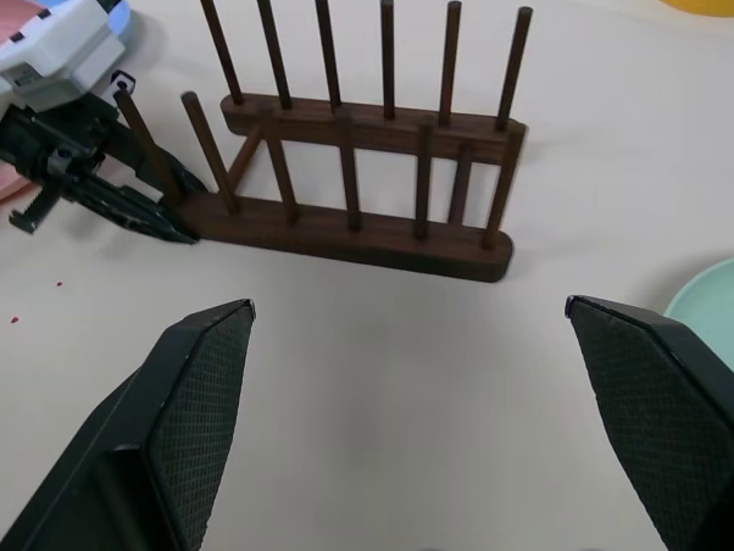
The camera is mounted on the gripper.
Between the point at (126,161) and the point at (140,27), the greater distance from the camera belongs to the point at (140,27).
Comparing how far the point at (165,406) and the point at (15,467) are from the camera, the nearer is the point at (165,406).
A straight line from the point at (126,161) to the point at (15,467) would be 17.0 centimetres long.
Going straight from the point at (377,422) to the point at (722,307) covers 17.9 centimetres.
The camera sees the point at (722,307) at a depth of 23.8 centimetres.
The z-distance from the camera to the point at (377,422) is 21.8 centimetres.
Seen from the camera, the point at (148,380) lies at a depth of 6.8 centimetres.
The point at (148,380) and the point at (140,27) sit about 44.2 centimetres from each other.
